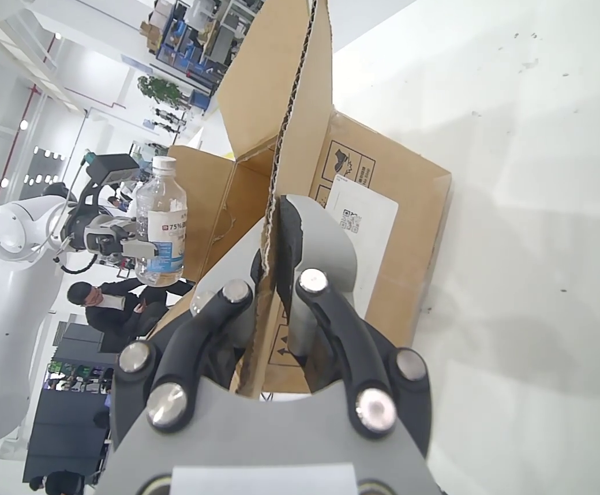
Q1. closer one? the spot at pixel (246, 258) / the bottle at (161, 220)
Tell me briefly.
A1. The spot at pixel (246, 258), by the look of it.

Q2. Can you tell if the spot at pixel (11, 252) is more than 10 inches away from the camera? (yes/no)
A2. yes

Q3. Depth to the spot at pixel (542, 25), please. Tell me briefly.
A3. The spot at pixel (542, 25) sits about 9.6 inches away.

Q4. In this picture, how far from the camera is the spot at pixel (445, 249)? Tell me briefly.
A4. Looks like 11.3 inches.

